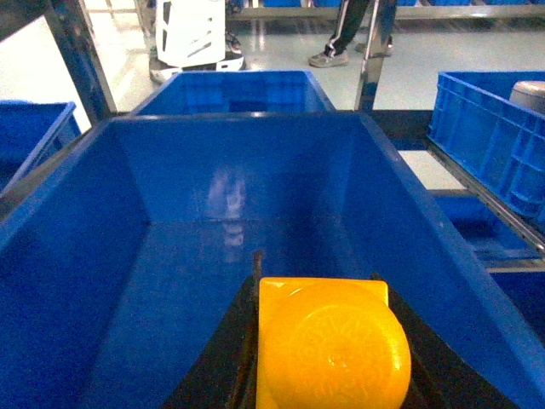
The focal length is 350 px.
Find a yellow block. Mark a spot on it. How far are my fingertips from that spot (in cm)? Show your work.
Where the fingertips would meet: at (309, 289), depth ≈ 10.0 cm
Yellow block: at (328, 344), depth ≈ 6.4 cm
Ahead = object depth - fingertip depth = 6.4 - 10.0 = -3.6 cm
Right of the fingertips ≈ 0.0 cm
Down from the fingertips ≈ 0.2 cm
Straight-line distance = √(ahead² + right² + down²) = √((-3.6)² + 0.0² + 0.2²) = 3.6 cm
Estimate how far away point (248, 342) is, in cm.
6.7
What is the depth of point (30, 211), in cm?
28.9
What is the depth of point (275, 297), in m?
0.077
